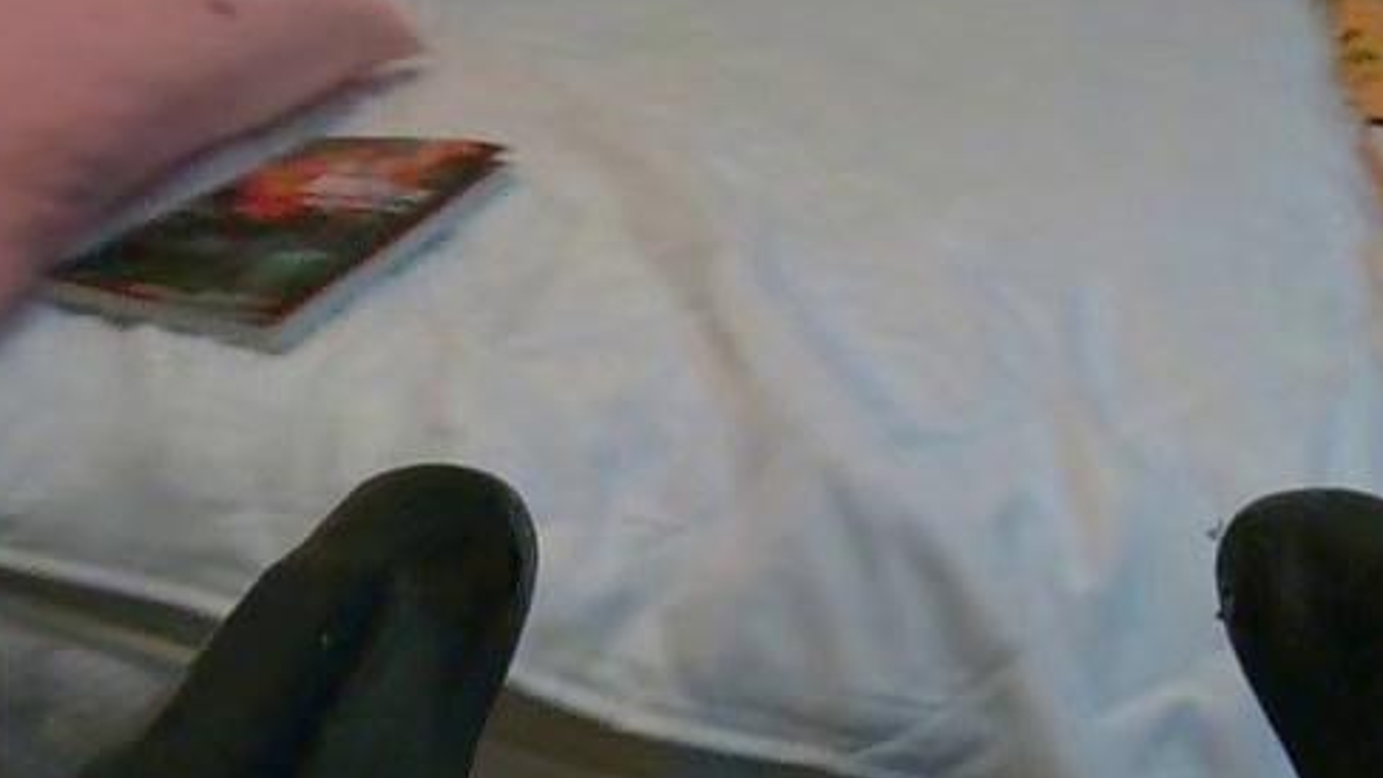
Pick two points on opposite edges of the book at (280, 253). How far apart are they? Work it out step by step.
True size ≈ 21.2 cm
Edges: (142, 320), (501, 148)
Size in pixels = sqrt((501 - 142)^2 + (320 - 148)^2) = 398 px
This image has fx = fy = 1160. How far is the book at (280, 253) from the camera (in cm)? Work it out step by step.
Distance = focal length * true size / size in pixels = 1160 * 21.2 / 398 = 61.8 cm
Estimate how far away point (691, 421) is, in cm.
46.0
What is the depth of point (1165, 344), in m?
0.490
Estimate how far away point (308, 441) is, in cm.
47.9
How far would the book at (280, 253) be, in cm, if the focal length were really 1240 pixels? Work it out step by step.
Distance = focal length * true size / size in pixels = 1240 * 21.2 / 398 = 66.1 cm
